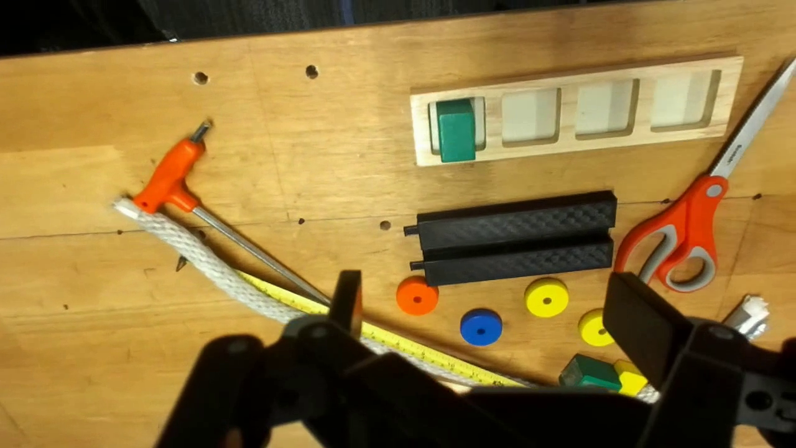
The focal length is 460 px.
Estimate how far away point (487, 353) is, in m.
0.44
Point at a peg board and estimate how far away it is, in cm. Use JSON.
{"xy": [639, 134], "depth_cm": 31.9}
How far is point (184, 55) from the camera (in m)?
0.32
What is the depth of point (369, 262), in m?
0.40
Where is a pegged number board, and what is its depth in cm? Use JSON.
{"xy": [639, 103], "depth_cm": 30.8}
